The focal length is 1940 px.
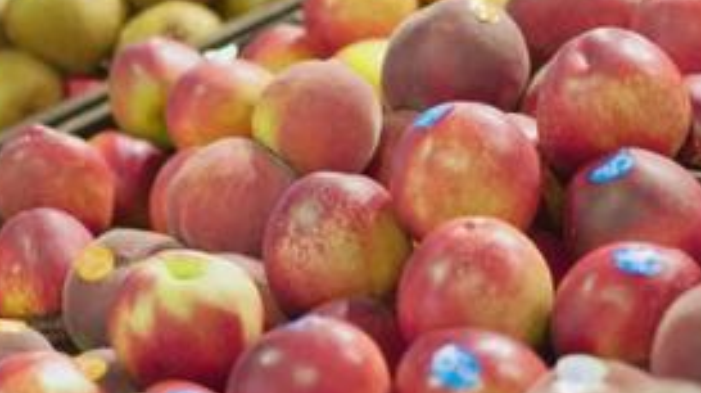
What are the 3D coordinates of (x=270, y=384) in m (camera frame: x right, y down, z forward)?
(-0.06, 0.15, 1.55)

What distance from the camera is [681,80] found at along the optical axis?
1.89m

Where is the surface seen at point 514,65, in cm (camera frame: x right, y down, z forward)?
(17, -14, 202)

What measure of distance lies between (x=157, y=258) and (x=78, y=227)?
356 mm

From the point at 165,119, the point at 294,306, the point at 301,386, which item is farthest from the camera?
the point at 165,119

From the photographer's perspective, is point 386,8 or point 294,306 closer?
point 294,306

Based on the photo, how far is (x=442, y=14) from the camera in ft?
6.64

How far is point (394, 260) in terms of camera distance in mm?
1825

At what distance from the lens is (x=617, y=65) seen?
183 cm

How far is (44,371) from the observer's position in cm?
166

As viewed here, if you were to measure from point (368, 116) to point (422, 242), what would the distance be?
256 millimetres

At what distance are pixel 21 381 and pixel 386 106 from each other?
601 mm

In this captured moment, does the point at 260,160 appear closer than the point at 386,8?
Yes

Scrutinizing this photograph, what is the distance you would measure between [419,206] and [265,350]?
0.93 feet

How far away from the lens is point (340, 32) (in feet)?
7.79

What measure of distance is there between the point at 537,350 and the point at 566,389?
35 cm

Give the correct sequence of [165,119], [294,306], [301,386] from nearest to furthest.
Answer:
[301,386] → [294,306] → [165,119]

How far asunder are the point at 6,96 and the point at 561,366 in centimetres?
137

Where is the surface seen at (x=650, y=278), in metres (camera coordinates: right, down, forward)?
(0.25, 0.07, 1.62)

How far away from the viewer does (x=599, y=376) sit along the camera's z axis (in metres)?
1.43

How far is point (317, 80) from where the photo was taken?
6.52ft

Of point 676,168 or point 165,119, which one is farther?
point 165,119

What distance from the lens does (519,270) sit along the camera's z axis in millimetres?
1674
